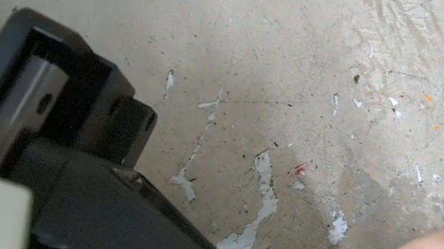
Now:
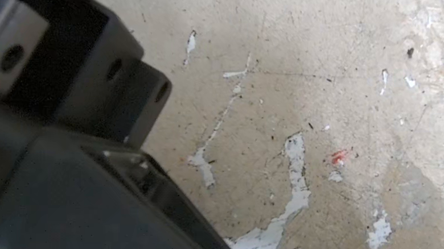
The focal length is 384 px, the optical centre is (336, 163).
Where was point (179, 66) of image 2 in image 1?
[160, 100]
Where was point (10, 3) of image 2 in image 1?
[44, 64]
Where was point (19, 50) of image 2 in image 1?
[48, 97]
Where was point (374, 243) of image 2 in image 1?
[334, 239]
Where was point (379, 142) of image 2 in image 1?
[334, 154]
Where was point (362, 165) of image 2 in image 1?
[320, 174]
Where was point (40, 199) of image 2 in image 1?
[75, 205]
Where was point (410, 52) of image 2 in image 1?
[356, 78]
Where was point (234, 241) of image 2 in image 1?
[214, 246]
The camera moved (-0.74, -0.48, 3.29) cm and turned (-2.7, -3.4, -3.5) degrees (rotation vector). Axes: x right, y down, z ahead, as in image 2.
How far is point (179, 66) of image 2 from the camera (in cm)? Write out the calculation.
In image 1: (160, 100)
Lens distortion: small, but non-square pixels can throw off triangulation
Depth ≈ 17.3 cm
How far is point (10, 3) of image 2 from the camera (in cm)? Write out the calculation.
In image 1: (44, 64)
Lens distortion: small, but non-square pixels can throw off triangulation
Depth ≈ 7.3 cm
